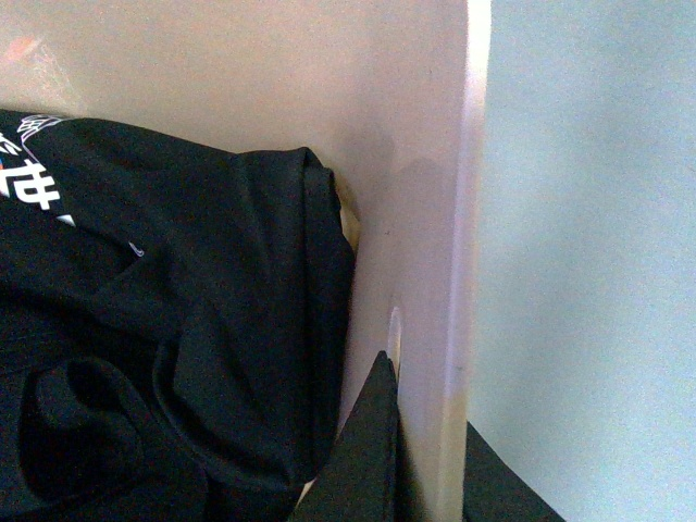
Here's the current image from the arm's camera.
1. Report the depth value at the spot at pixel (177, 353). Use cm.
Close to 21.4 cm.
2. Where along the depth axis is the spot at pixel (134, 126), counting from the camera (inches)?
It's roughly 9.0 in from the lens.
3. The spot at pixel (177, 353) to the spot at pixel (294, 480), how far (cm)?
Best guess: 8.3 cm.
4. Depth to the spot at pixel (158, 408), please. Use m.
Roughly 0.207 m.
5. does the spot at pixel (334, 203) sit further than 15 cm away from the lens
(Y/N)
Y
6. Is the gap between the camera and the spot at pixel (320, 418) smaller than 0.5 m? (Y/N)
Y
